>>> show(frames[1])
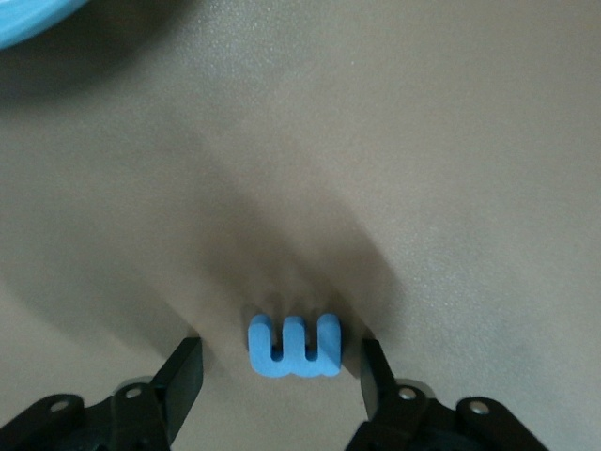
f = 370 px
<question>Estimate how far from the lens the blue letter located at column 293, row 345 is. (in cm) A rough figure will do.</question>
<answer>The z-distance from the camera to the blue letter located at column 293, row 345 is 14 centimetres.</answer>
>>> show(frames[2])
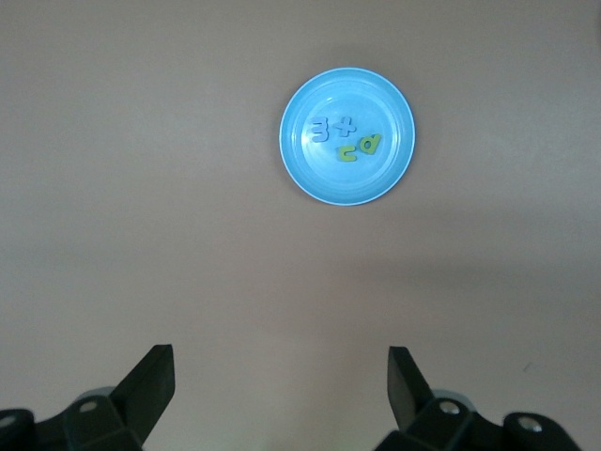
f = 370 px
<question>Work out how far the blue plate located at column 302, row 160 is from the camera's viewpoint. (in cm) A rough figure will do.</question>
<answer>The z-distance from the camera to the blue plate located at column 302, row 160 is 56 centimetres.</answer>
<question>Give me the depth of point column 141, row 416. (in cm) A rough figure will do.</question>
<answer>The camera depth at point column 141, row 416 is 12 centimetres.</answer>
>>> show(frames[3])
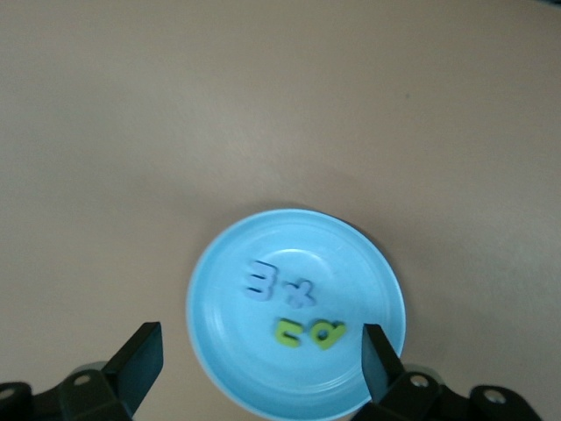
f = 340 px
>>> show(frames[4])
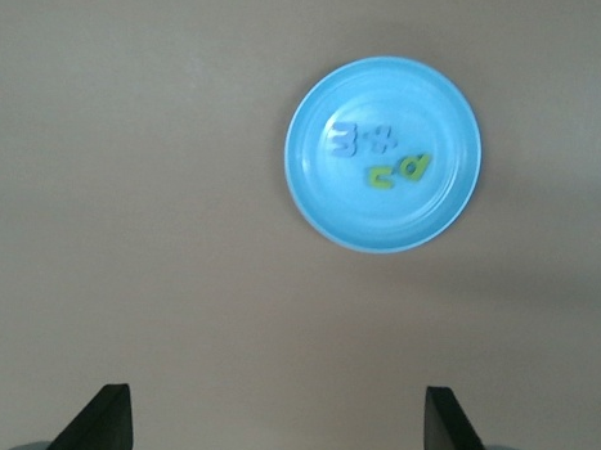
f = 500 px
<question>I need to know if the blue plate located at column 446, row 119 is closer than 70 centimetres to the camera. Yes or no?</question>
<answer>Yes.</answer>
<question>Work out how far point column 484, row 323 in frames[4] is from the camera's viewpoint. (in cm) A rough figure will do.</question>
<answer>From the lens, point column 484, row 323 in frames[4] is about 56 centimetres away.</answer>
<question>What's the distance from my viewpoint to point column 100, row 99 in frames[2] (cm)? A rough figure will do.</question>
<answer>The estimated depth of point column 100, row 99 in frames[2] from the camera is 58 centimetres.</answer>
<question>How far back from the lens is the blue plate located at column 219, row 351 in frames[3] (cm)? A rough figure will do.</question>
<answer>The camera depth at the blue plate located at column 219, row 351 in frames[3] is 33 centimetres.</answer>
